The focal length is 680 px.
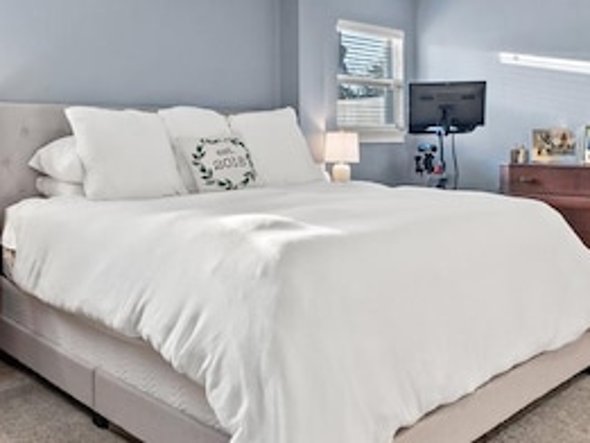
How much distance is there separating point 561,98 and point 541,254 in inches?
120

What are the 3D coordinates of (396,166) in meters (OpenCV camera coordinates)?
(0.91, -0.52, 6.18)

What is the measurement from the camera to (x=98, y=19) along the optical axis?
12.7ft

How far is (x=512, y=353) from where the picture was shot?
2.52 meters

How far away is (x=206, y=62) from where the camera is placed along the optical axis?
4542mm

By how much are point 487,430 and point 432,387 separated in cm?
54

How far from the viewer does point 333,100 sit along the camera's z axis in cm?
531

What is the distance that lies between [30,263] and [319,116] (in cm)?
272

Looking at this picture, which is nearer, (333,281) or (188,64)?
(333,281)

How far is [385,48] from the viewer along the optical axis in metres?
6.09

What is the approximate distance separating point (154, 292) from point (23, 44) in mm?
2060

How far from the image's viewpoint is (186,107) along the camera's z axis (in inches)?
165

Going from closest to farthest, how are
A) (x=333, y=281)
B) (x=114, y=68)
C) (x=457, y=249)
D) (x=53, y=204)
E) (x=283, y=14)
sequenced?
1. (x=333, y=281)
2. (x=457, y=249)
3. (x=53, y=204)
4. (x=114, y=68)
5. (x=283, y=14)

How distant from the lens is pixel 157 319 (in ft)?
7.09

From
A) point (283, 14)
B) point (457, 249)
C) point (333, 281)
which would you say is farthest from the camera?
point (283, 14)

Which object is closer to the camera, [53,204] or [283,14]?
[53,204]

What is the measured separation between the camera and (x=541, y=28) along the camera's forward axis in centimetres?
545

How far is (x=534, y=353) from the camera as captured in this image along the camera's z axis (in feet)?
8.71

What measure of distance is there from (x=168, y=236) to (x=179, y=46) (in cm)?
238

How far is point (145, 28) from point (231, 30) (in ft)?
2.45

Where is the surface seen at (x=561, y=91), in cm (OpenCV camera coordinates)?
(212, -105, 543)

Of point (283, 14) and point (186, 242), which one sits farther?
point (283, 14)

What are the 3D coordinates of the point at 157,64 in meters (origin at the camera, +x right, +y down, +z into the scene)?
(-0.88, -1.01, 4.24)
